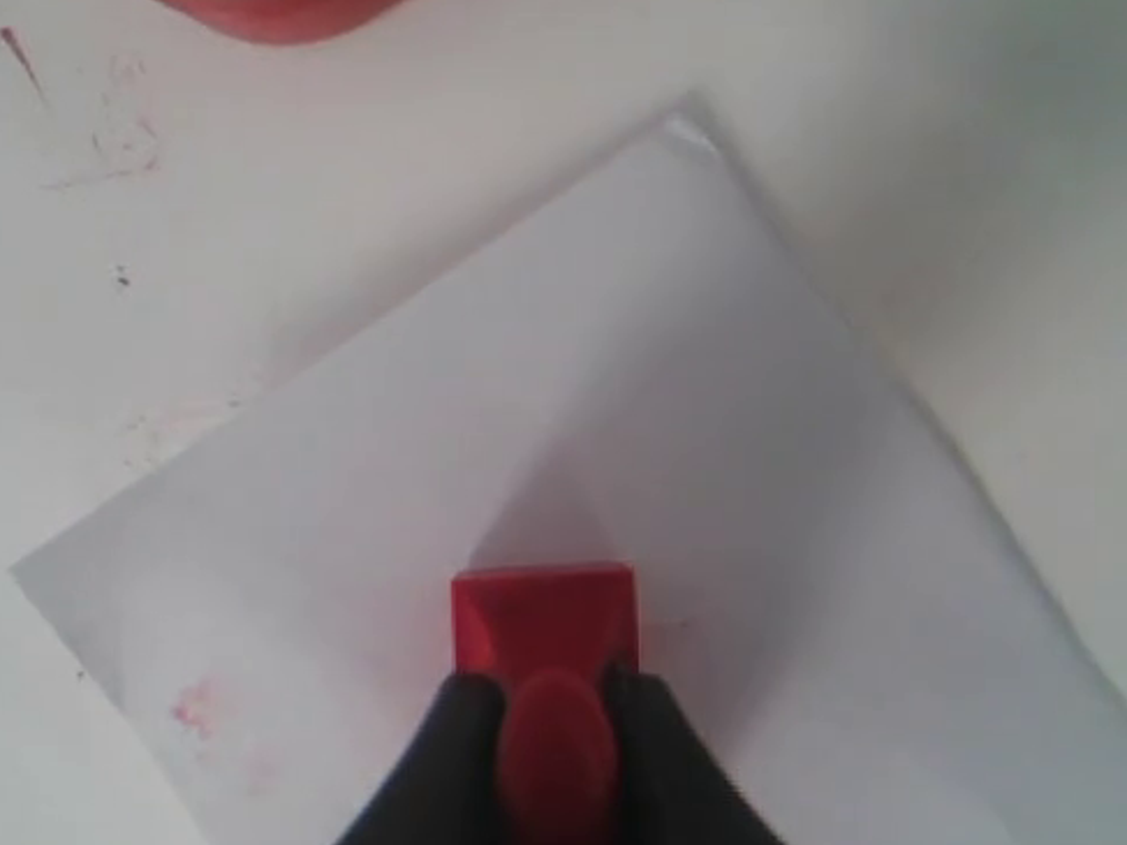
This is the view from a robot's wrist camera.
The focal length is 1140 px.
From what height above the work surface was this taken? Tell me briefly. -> It's 15.6 centimetres up.
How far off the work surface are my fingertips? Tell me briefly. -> The drop is 3.7 centimetres.
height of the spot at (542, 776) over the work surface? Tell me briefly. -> Its height is 5.8 centimetres.
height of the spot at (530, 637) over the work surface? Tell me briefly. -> Its height is 3.8 centimetres.
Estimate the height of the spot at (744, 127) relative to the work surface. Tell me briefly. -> Its height is 0.0 centimetres.
